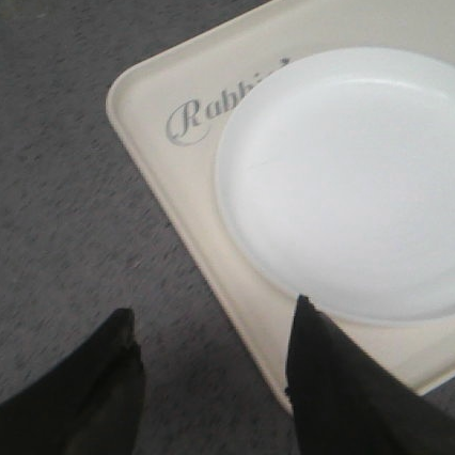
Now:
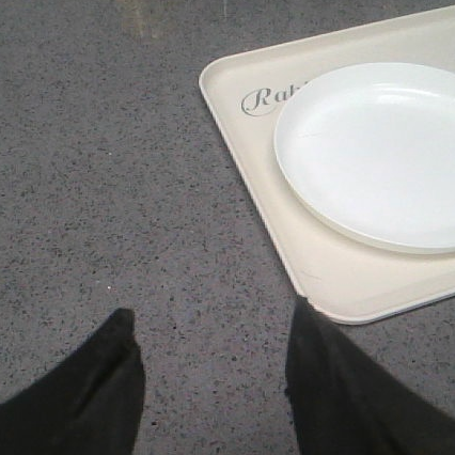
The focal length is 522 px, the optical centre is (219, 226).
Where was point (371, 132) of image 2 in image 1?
[329, 146]
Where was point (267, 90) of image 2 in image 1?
[195, 103]
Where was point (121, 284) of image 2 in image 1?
hidden
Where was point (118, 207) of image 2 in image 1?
[42, 313]
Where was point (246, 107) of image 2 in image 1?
[172, 134]
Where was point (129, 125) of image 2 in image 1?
[33, 184]
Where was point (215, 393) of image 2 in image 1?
out of view
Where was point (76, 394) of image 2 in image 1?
on the gripper
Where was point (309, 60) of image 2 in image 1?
[238, 47]
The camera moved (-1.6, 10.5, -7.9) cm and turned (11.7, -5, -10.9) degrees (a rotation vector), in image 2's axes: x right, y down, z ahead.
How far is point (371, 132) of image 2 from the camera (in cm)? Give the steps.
Match in image 1: (329, 146)
Lens distortion: small
With the camera's turn undone = (329, 146) rotated by (-11.7, 5, 10.9) degrees = (380, 279)
Disparity in y = 279 - 132 = 147 px
Pixels from centre = 279 - 226 = 53 px
Depth = (focal length × move down - pixels from centre × move ahead) / disparity = (522 × 10.5 - 53 × (-7.9)) / 147 = (5481 - (-418.7)) / 147 = 5899.7 / 147 = 40.1 cm
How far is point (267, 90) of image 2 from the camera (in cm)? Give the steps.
Match in image 1: (195, 103)
Lens distortion: small
With the camera's turn undone = (195, 103) rotated by (-11.7, 5, 10.9) degrees = (254, 213)
Disparity in y = 213 - 90 = 123 px
Pixels from centre = 213 - 226 = -13 px
Depth = (focal length × move down - pixels from centre × move ahead) / disparity = (522 × 10.5 - (-13) × (-7.9)) / 123 = (5481 - 102.7) / 123 = 5378.3 / 123 = 43.7 cm
